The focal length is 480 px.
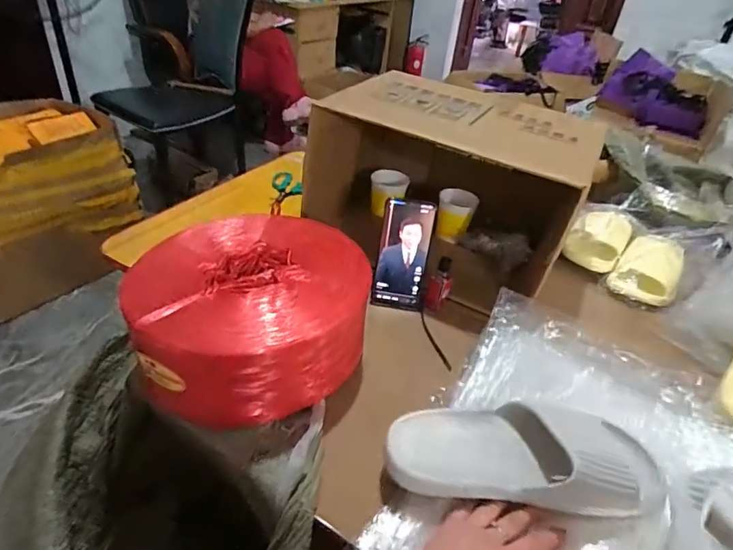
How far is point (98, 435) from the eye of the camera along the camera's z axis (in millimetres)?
672

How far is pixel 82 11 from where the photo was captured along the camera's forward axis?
2225 millimetres

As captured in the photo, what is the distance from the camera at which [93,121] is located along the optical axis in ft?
5.357

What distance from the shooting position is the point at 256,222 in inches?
24.88

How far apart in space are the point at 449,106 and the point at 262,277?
430 millimetres

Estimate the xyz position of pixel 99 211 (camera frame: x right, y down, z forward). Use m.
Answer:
(-0.902, -0.215, 1.578)

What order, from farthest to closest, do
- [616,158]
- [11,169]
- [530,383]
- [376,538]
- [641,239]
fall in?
[11,169] → [616,158] → [641,239] → [530,383] → [376,538]

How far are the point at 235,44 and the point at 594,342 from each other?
2.120 meters

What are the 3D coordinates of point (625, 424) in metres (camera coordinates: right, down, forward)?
(0.301, 0.174, 0.564)

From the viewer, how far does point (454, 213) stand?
0.872m

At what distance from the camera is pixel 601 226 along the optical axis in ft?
2.955

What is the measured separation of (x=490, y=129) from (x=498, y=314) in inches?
10.94

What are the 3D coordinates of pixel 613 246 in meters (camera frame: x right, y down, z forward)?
(0.456, -0.052, 0.895)

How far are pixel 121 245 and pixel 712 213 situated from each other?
139.5 centimetres

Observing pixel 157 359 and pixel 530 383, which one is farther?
pixel 530 383

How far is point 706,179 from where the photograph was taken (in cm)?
130.9

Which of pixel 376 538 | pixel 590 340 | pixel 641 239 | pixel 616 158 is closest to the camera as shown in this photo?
pixel 376 538

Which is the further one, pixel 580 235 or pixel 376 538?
pixel 580 235

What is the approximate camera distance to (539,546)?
442mm

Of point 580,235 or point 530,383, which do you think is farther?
point 580,235

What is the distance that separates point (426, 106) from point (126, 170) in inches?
49.69

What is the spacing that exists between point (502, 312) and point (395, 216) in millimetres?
208

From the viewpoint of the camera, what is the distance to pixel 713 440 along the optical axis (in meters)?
0.549
